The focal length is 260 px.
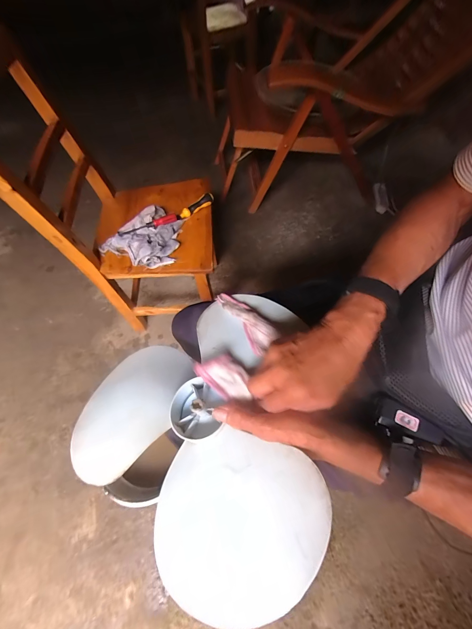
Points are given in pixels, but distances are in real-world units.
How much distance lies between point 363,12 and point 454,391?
1653 mm

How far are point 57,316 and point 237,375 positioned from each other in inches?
39.83

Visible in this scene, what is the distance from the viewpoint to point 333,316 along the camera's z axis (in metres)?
0.306

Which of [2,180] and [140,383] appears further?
[2,180]

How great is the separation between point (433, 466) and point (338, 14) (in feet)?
5.399

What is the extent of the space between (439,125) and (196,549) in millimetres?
1914

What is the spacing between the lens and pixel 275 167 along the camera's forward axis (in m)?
1.069

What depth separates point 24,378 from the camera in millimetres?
937

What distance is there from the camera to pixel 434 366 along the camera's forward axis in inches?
11.87

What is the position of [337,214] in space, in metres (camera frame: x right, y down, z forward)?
(0.485, -0.477, 1.251)

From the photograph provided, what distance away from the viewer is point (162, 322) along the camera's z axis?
1007mm

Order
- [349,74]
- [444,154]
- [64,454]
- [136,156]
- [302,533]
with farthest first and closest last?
[136,156], [444,154], [349,74], [64,454], [302,533]

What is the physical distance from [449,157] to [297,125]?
3.396 ft

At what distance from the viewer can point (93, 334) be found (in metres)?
1.005

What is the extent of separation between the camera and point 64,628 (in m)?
0.647

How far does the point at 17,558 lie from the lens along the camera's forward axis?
70.8 cm

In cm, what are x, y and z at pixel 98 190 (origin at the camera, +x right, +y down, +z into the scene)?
(-40.3, -36.4, 76.3)

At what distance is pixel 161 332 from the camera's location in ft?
3.327

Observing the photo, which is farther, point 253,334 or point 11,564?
point 11,564

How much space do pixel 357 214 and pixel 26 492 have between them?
161.3cm

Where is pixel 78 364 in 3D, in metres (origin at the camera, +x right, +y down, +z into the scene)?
(-0.571, 0.182, 0.945)

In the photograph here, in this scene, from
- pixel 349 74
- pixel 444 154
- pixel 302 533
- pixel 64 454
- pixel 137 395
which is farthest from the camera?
pixel 444 154

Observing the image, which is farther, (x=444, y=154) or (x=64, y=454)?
(x=444, y=154)
